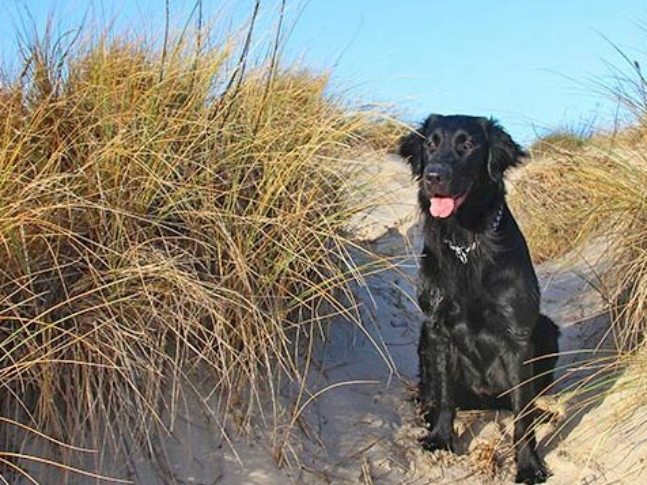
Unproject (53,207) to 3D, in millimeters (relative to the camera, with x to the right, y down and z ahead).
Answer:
(-868, -113, 2749)

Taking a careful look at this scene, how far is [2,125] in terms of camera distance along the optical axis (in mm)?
3099

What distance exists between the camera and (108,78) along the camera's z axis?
339 cm

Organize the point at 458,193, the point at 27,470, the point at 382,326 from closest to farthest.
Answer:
the point at 27,470, the point at 458,193, the point at 382,326

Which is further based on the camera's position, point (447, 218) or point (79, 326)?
point (447, 218)

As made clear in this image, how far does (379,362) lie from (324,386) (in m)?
0.49

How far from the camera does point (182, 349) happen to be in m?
2.98

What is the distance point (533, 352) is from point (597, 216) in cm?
96

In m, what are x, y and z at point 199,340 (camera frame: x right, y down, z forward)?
(-0.43, 0.34, 2.92)

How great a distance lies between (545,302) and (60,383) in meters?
3.27

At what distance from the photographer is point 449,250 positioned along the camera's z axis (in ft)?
10.9

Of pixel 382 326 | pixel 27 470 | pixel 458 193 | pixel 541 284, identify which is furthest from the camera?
pixel 541 284

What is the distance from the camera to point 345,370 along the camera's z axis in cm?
365

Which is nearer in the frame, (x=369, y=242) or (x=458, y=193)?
(x=458, y=193)

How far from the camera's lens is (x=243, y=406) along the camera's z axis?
3.07m

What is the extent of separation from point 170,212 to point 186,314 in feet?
1.31

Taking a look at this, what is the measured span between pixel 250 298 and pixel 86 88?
1.07 metres

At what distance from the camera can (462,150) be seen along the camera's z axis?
3.37 meters

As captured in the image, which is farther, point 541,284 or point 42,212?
point 541,284

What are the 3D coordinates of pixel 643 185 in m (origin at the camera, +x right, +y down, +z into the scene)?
(1.43, -0.26, 3.67)

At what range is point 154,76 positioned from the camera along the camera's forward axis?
11.4 feet

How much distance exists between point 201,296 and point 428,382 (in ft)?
3.91

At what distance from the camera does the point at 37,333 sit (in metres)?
2.64
